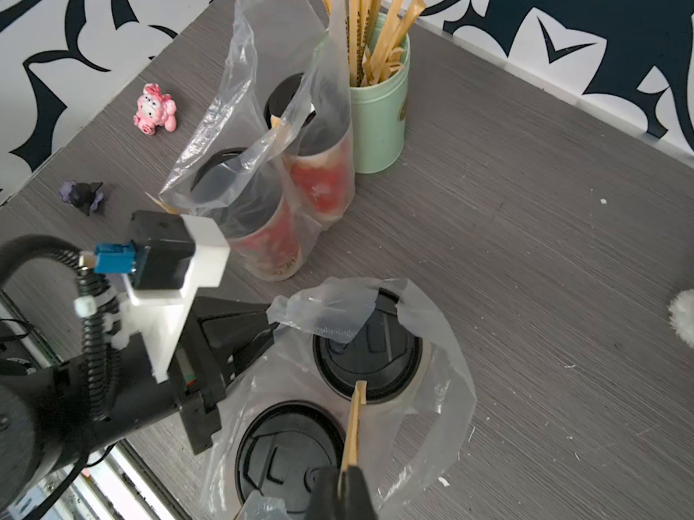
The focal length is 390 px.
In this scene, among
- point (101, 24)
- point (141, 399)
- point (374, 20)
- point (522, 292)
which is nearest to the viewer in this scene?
point (141, 399)

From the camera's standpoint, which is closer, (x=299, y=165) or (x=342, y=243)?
(x=299, y=165)

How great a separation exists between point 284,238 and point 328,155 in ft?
0.31

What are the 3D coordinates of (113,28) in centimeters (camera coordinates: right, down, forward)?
(-39.4, -36.3, 65.8)

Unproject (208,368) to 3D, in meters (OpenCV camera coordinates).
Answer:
(-0.087, 0.063, 0.244)

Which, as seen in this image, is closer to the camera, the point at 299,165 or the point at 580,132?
the point at 299,165

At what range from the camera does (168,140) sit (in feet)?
2.02

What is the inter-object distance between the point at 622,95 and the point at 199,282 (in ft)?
2.02

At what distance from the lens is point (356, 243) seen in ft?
1.74

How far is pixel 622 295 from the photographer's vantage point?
474 mm

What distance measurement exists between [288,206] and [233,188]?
10.4cm

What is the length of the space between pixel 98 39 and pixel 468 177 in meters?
0.64

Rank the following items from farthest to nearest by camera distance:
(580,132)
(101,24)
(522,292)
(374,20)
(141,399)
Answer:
(101,24) → (580,132) → (522,292) → (374,20) → (141,399)

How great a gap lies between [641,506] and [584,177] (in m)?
0.36

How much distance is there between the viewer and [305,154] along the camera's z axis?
1.264ft

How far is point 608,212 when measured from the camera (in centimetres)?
51.1

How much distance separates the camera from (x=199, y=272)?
210 millimetres

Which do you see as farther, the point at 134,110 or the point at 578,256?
the point at 134,110

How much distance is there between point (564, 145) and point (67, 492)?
75.7 centimetres

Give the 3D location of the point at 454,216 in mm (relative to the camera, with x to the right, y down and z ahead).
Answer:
(143, -54, 530)

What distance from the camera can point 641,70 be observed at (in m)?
0.51

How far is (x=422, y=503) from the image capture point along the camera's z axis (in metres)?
0.42

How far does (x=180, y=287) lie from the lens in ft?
0.70
